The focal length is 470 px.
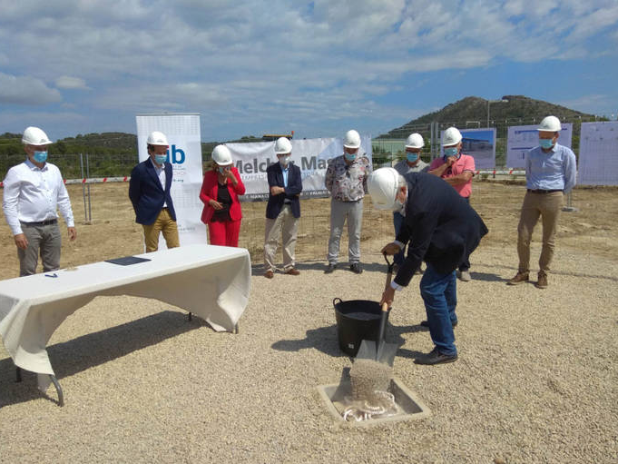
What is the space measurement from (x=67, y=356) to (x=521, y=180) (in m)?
22.3

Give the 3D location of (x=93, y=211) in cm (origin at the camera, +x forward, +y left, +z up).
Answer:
(1602, 742, 72)

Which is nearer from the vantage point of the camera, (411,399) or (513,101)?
(411,399)

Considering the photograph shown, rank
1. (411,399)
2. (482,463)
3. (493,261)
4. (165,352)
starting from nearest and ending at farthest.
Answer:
(482,463) < (411,399) < (165,352) < (493,261)

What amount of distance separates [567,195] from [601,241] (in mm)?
6342

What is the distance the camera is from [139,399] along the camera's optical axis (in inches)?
142

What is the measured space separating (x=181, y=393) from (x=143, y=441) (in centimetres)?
64

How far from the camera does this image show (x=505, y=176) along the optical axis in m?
23.9

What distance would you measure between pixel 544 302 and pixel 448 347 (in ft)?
7.26

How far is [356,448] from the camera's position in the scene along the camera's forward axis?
296cm

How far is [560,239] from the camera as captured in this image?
31.7 feet

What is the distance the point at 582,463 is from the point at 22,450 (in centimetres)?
348

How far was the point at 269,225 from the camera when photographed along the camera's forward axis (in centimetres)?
694

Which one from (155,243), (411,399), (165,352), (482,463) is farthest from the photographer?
(155,243)

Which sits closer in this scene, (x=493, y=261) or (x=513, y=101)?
(x=493, y=261)

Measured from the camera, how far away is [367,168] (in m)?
6.98

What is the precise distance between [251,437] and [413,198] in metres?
2.05

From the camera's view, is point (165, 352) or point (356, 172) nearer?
point (165, 352)

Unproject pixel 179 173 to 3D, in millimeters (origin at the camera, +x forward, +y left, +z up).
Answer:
(7111, 1986, 889)

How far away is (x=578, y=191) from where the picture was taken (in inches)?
723

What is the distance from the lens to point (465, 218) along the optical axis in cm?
384

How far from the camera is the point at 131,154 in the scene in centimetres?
1795

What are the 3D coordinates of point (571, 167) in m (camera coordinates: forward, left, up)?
(6.01, -3.39, 0.83)
